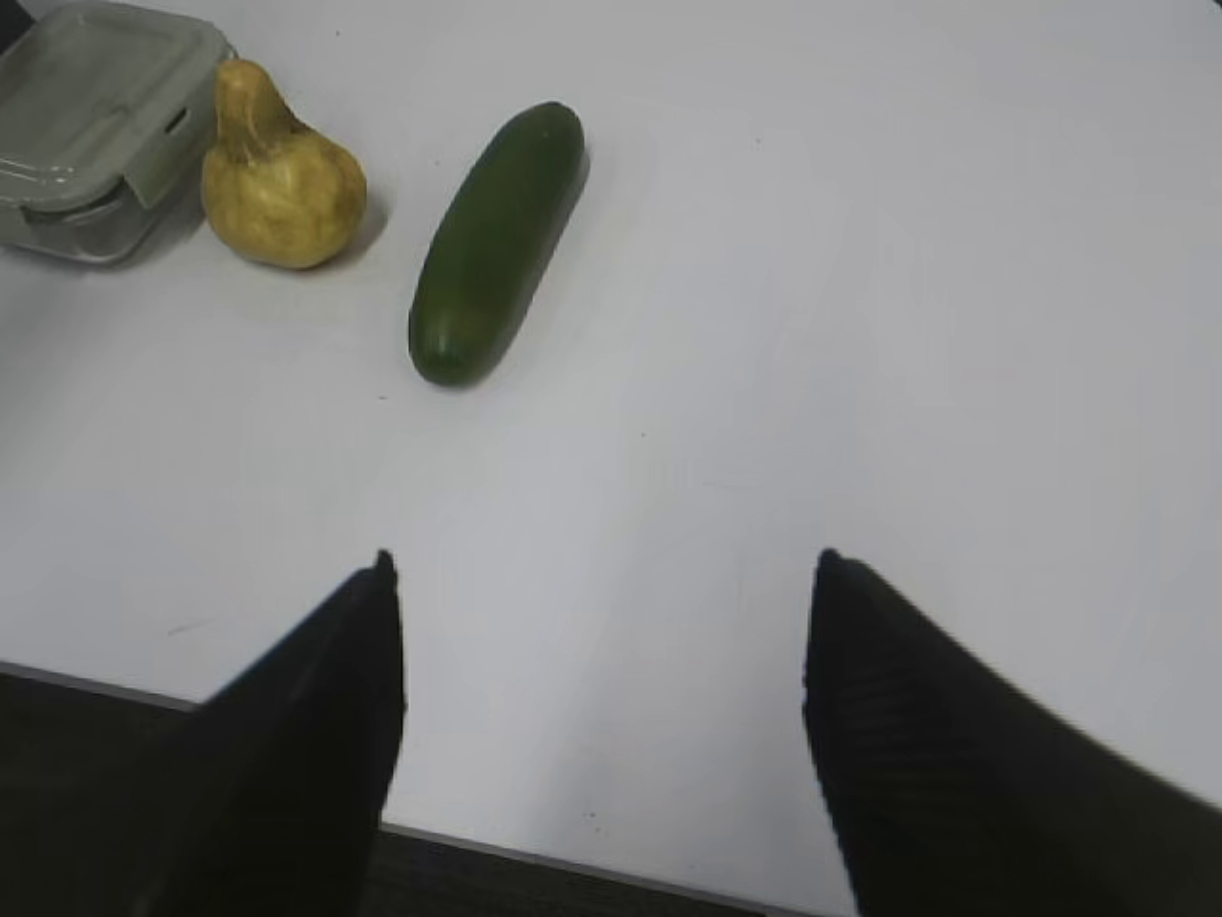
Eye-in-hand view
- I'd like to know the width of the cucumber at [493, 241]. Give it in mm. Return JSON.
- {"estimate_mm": 55}
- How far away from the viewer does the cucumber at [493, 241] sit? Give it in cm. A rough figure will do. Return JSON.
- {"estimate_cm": 42}
